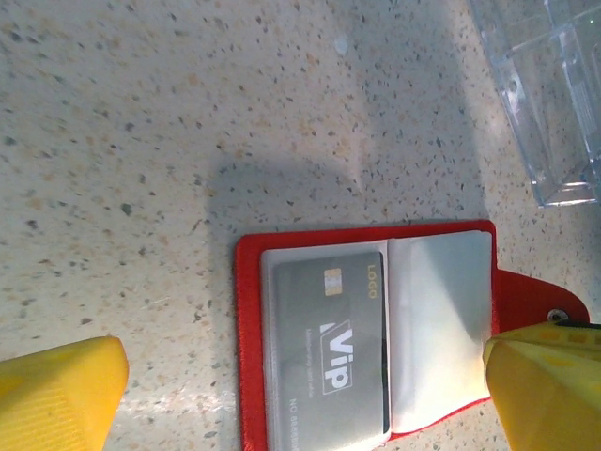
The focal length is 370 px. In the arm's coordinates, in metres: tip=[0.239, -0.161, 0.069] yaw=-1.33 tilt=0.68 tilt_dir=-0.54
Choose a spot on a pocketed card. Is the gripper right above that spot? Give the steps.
Pocketed card: pixel (329, 307)
Spot straight below the gripper: (235, 312)
Error right in the picture ≈ 0.039 m
Error up in the picture ≈ 0.000 m
Picture right, in the arm's axes = (cos(yaw), sin(yaw)) = (cos(-1.33), sin(-1.33)) = (0.238, -0.971)
Picture up, in the arm's axes = (-sin(yaw), cos(yaw)) = (0.971, 0.238)
Move = error right × picture right + error up × picture up = 0.039 × (0.238, -0.971) + 0.000 × (0.971, 0.238) = (0.009, -0.038) m
Goal = tip + move = (0.239, -0.161) + (0.009, -0.038) = (0.248, -0.199) m
Length of the move = √(0.009² + (-0.038)²) = 0.039 m
Lined up (within 0.02 m)? 0.039 ≥ 0.02, so no
